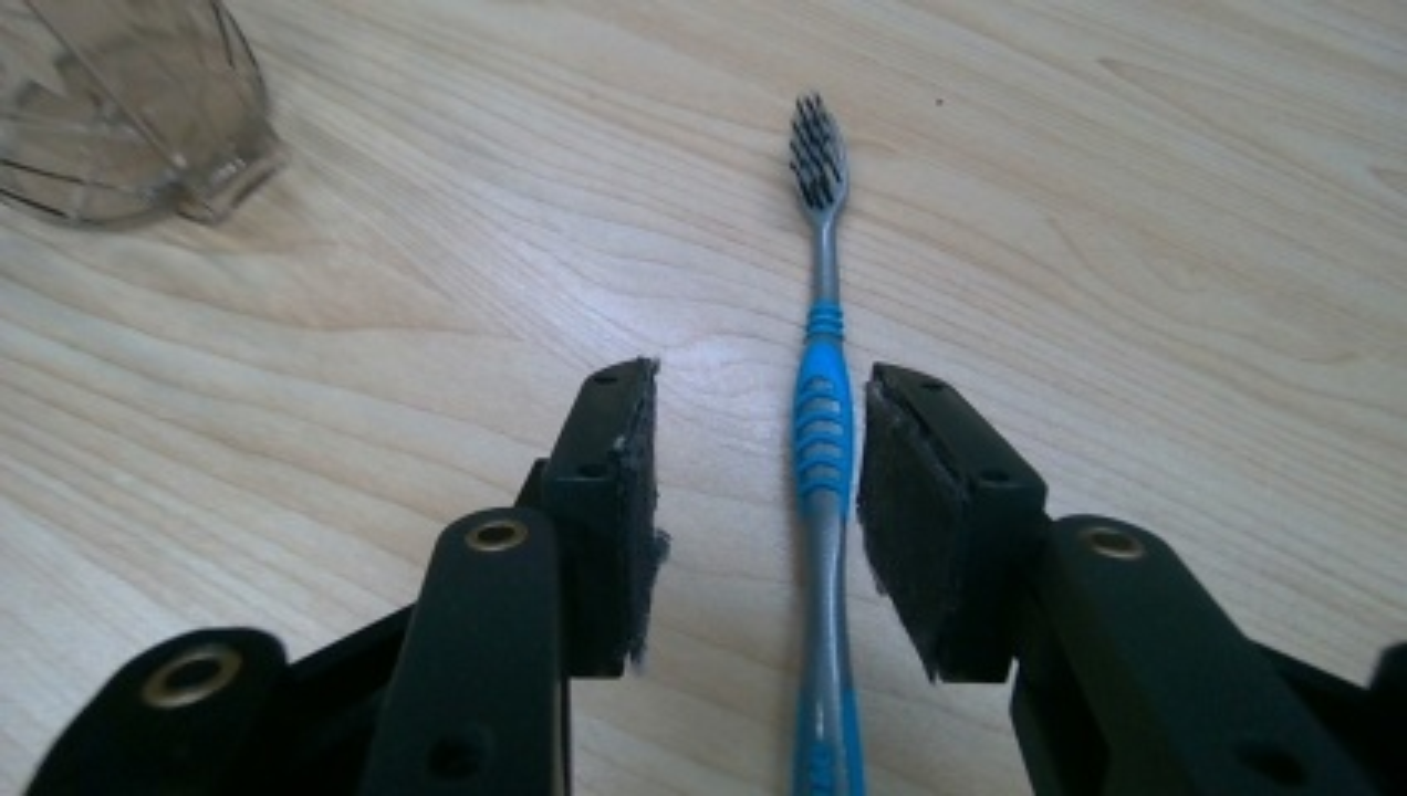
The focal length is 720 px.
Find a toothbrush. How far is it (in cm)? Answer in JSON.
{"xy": [821, 412], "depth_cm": 15.0}
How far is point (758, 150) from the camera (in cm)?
19.1
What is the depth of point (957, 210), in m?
0.185
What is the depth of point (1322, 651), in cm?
14.5
